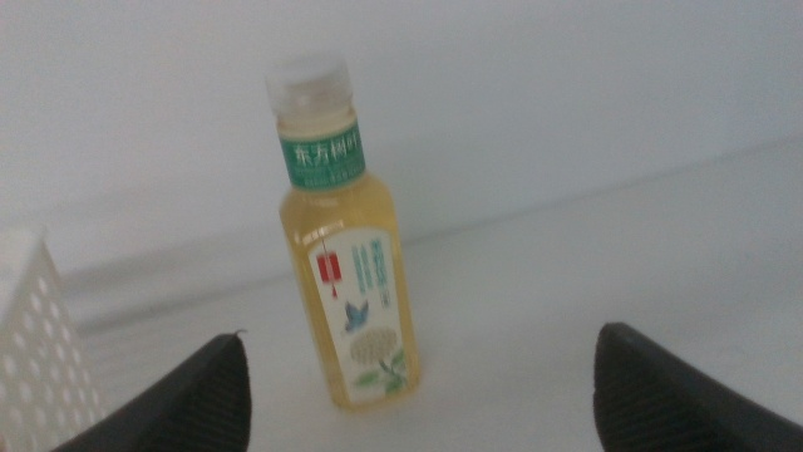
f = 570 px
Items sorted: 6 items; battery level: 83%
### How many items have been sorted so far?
6 items

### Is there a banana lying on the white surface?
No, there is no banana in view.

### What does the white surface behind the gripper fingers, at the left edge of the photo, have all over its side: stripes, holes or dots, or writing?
Holes or dots

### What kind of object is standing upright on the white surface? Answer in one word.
Bottle

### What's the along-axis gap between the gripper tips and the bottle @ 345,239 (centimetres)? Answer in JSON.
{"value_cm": 17.4}

